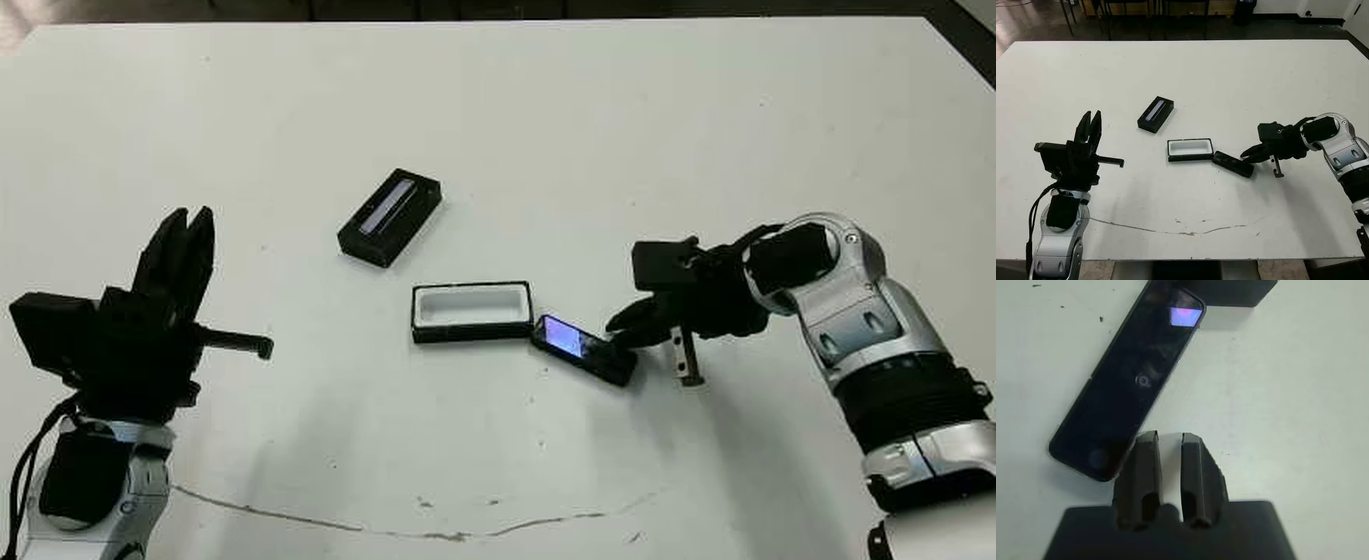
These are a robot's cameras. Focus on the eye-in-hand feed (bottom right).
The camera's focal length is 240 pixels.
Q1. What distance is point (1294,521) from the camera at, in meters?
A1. 0.125 meters

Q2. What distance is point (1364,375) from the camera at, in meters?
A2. 0.148 meters

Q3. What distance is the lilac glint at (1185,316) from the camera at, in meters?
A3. 0.116 meters

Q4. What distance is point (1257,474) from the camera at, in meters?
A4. 0.124 meters

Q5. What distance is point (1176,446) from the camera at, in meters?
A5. 0.115 meters

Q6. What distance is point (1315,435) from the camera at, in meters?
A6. 0.135 meters

